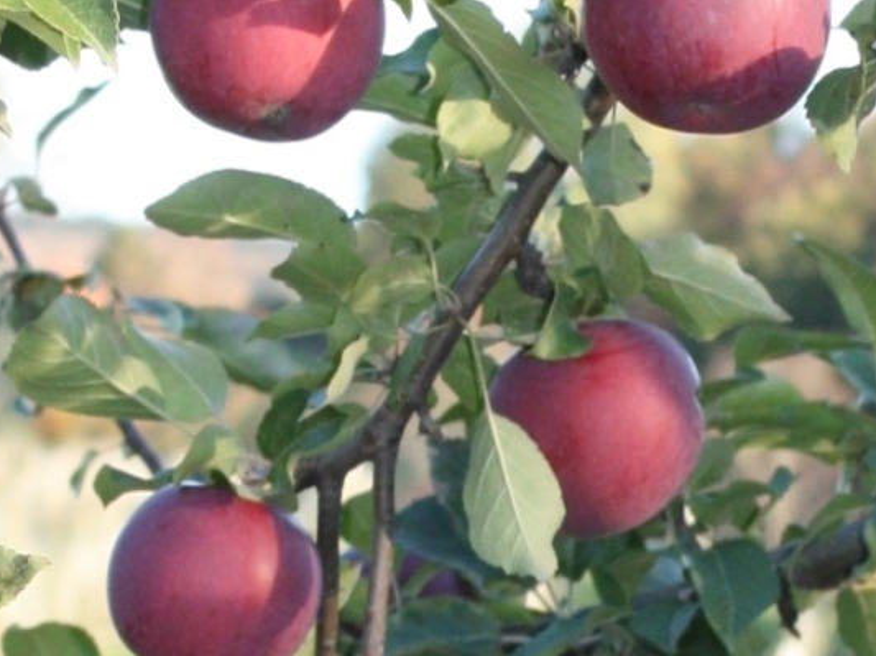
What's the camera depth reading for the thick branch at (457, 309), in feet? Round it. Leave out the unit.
4
